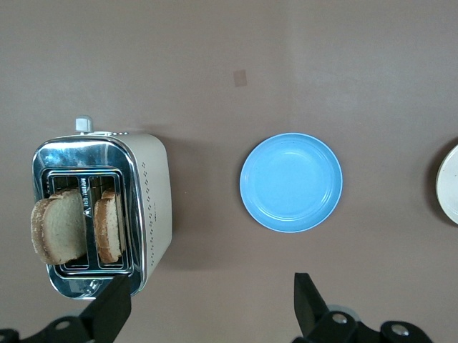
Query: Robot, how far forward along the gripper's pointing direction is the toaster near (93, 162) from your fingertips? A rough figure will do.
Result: ~22 centimeters
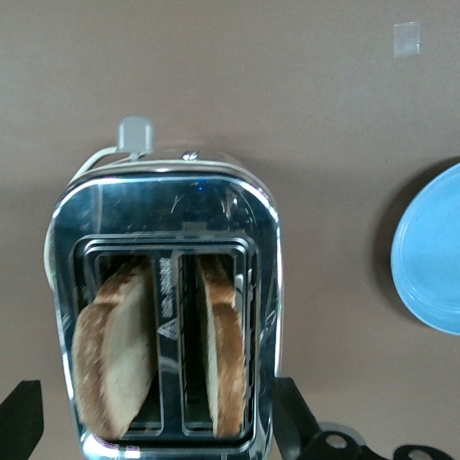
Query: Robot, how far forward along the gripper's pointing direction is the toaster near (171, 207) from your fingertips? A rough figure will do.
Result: ~8 centimeters
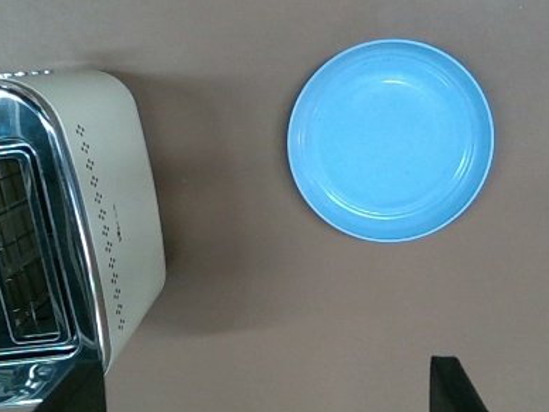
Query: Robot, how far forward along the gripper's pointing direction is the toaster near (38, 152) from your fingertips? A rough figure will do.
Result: ~22 centimeters
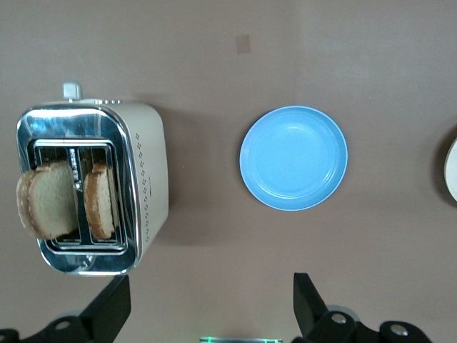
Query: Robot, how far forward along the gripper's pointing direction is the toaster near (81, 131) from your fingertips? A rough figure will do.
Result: ~19 centimeters
